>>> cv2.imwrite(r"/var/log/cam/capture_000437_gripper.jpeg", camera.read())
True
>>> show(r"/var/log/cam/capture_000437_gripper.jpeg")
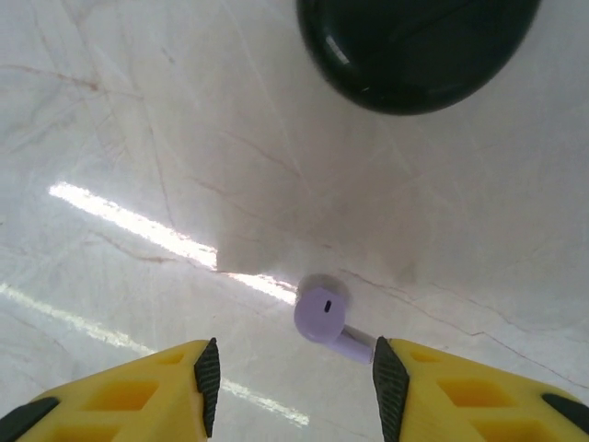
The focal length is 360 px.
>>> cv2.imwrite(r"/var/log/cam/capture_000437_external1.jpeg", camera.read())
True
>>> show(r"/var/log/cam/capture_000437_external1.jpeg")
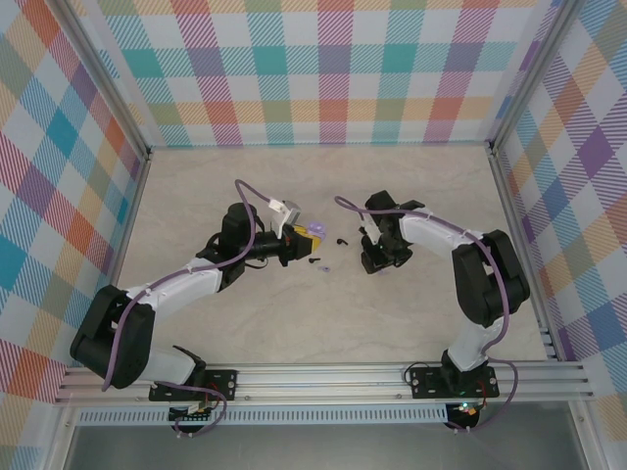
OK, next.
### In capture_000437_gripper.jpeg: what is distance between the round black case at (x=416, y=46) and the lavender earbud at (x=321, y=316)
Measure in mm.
77

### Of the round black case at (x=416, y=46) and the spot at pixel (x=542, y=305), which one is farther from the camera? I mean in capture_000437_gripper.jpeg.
spot at pixel (x=542, y=305)

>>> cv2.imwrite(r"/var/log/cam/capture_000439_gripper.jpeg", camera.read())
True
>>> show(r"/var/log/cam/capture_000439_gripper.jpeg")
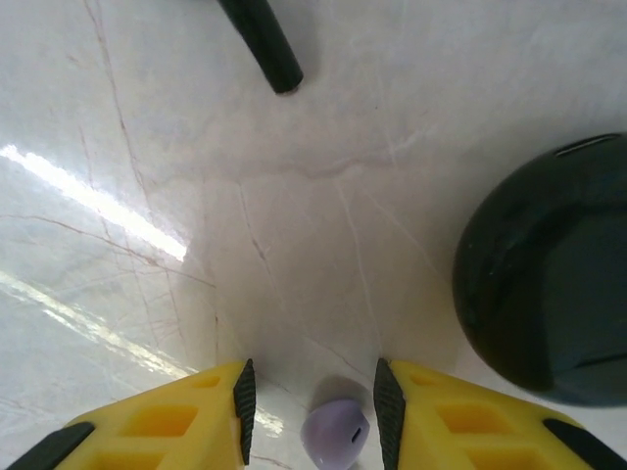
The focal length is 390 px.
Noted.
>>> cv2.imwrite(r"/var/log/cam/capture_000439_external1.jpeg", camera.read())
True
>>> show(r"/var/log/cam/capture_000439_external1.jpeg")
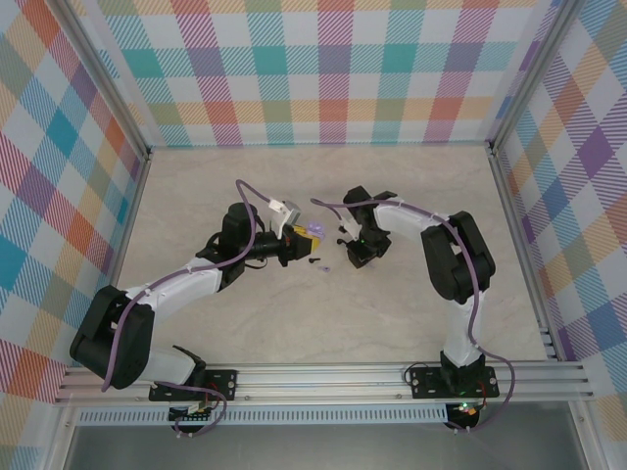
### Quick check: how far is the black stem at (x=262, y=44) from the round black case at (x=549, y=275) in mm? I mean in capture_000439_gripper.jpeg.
56

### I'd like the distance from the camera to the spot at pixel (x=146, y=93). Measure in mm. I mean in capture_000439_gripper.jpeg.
68

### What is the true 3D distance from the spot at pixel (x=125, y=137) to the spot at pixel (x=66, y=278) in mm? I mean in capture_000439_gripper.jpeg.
37

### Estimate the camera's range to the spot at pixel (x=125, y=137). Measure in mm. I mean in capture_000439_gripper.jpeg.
72

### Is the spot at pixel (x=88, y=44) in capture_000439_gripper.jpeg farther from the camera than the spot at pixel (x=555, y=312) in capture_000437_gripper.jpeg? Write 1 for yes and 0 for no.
0

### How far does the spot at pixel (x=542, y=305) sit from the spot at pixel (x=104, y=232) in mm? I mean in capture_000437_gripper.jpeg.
139

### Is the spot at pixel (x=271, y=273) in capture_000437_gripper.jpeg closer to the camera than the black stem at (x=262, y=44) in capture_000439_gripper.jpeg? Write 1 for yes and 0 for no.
0

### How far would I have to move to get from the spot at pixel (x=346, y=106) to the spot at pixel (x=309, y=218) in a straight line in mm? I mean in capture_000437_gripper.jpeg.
33

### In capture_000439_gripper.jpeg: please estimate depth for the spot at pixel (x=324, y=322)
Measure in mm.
86

